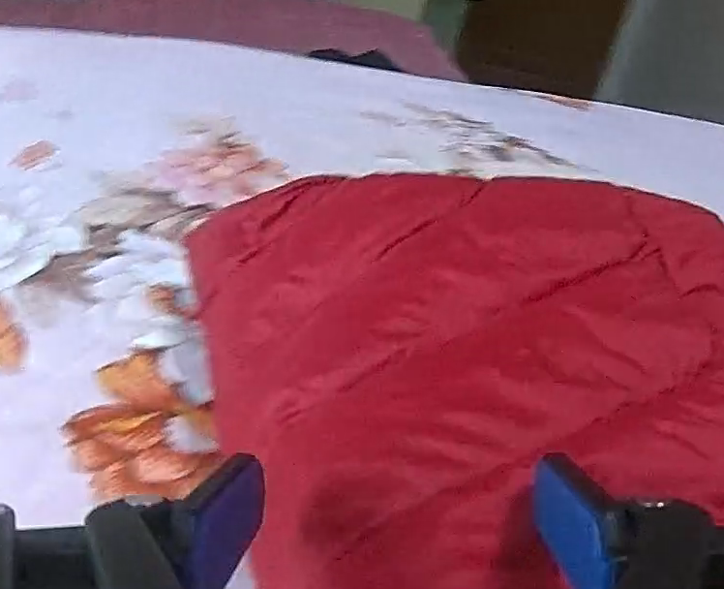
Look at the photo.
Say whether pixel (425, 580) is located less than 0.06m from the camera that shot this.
No
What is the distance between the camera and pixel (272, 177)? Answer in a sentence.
That's 0.446m.
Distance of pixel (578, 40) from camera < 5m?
Yes
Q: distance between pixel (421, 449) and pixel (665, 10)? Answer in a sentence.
I'd say 3.494m.
